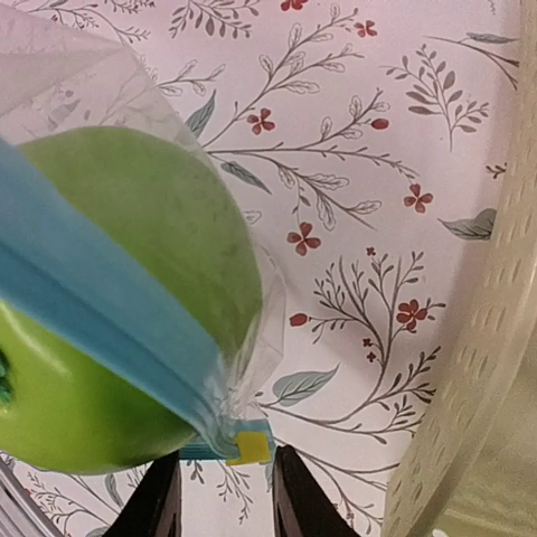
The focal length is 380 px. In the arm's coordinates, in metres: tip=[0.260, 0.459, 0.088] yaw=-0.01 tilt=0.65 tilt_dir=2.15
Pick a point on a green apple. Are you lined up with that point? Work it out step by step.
Green apple: pixel (74, 397)
Spot straight below the gripper: (293, 393)
Error right in the picture ≈ -0.007 m
Error up in the picture ≈ 0.028 m
Picture right, in the arm's axes = (cos(yaw), sin(yaw)) = (cos(-0.01), sin(-0.01)) = (1.000, -0.010)
Picture up, in the arm's axes = (-sin(yaw), cos(yaw)) = (0.010, 1.000)
Move = error right × picture right + error up × picture up = -0.007 × (1.000, -0.010) + 0.028 × (0.010, 1.000) = (-0.007, 0.028) m
New position = tip + move = (0.260, 0.459) + (-0.007, 0.028) = (0.253, 0.487) m
Distance to move = √((-0.007)² + 0.028²) = 0.029 m
Lined up (within 0.02 m)? 0.029 ≥ 0.02, so no
